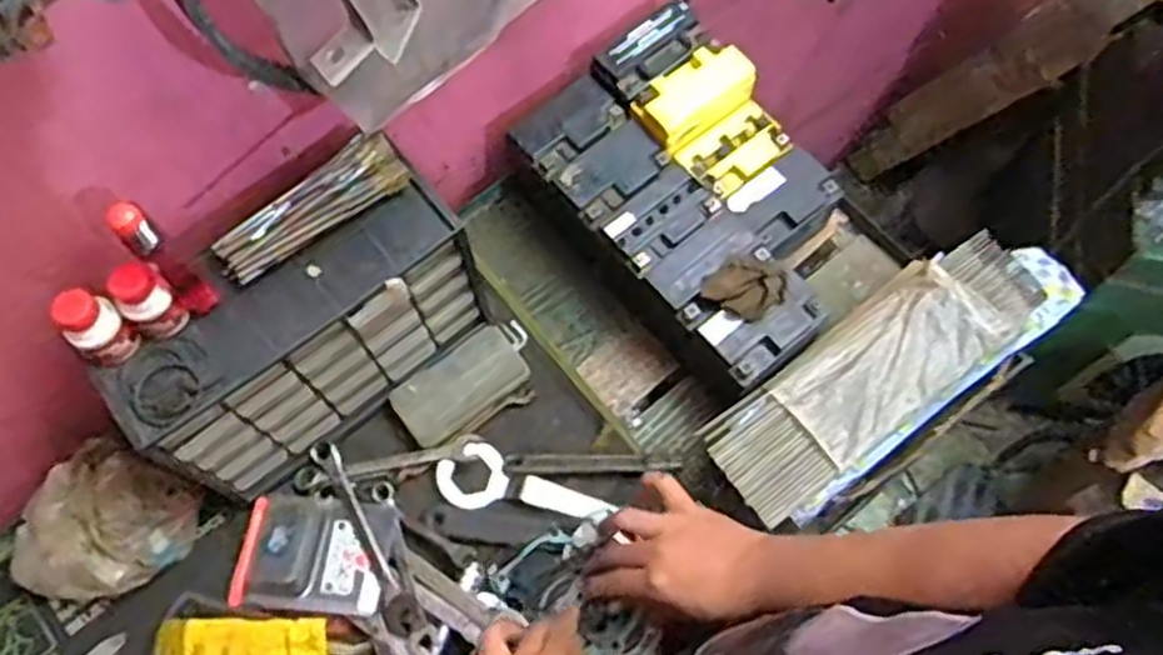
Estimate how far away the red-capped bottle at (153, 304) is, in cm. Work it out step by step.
Opposite edges: (120, 264), (173, 336)
Real size ≈ 6.7 cm
Size in the image = √((173 - 120)² + (336 - 264)²) = 89 px
Focal length ≈ 890 px
Distance = focal length × real size / size in the image = 890 × 6.7 / 89 = 67.0 cm
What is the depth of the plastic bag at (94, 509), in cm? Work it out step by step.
Opposite edges: (17, 527), (198, 526)
Real size ≈ 16.5 cm
Size in the image = √((198 - 17)² + (527 - 526)²) = 181 px
Distance = focal length × real size / size in the image = 890 × 16.5 / 181 = 81.1 cm
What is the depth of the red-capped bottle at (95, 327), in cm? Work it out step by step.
Opposite edges: (62, 291), (123, 361)
Real size ≈ 6.9 cm
Size in the image = √((123 - 62)² + (361 - 291)²) = 93 px
Distance = focal length × real size / size in the image = 890 × 6.9 / 93 = 66.0 cm
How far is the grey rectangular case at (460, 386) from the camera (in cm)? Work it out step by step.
Opposite edges: (392, 408), (527, 339)
Real size ≈ 14.9 cm
Size in the image = √((527 - 392)² + (408 - 339)²) = 152 px
Distance = focal length × real size / size in the image = 890 × 14.9 / 152 = 87.2 cm
